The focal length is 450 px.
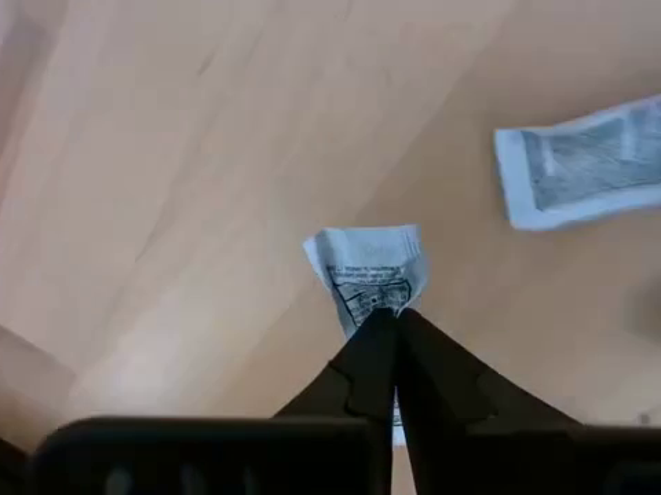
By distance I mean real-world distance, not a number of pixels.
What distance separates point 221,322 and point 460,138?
0.106 m

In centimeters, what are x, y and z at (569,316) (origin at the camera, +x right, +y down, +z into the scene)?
(7.8, 2.3, 14.4)

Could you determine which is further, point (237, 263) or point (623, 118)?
point (237, 263)

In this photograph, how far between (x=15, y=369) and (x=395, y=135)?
0.187 meters

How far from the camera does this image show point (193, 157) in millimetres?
145

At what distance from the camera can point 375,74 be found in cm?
12.7

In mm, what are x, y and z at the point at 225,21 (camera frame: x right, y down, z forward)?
(-30, -65, 128)

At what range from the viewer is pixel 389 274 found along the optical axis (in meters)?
0.119

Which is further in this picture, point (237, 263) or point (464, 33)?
point (237, 263)

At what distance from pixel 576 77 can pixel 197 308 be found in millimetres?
143

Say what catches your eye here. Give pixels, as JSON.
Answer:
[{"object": "white packet", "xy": [373, 304]}]

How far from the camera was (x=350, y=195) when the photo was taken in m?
0.141

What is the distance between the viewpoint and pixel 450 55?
0.122 meters

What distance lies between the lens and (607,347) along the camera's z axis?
144mm

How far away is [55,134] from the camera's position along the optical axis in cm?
14.9

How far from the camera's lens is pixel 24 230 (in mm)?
165

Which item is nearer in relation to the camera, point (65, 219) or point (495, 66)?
point (495, 66)

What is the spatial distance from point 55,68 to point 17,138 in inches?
1.18
